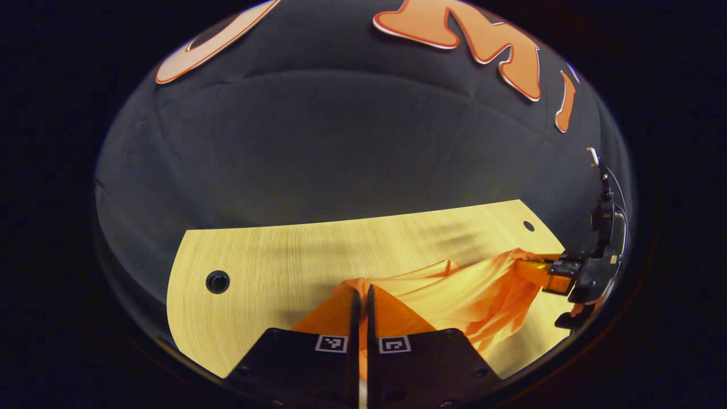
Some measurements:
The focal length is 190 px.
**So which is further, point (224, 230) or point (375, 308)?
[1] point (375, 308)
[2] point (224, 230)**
2

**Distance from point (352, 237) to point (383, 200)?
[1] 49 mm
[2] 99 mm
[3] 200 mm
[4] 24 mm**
2

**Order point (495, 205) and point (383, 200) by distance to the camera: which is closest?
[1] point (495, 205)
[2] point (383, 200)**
2

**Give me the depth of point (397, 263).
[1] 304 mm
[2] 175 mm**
1

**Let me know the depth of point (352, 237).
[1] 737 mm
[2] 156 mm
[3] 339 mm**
3

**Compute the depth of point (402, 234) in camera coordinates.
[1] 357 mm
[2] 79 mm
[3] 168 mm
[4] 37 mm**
1

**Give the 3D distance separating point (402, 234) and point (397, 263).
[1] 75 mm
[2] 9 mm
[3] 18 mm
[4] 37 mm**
1

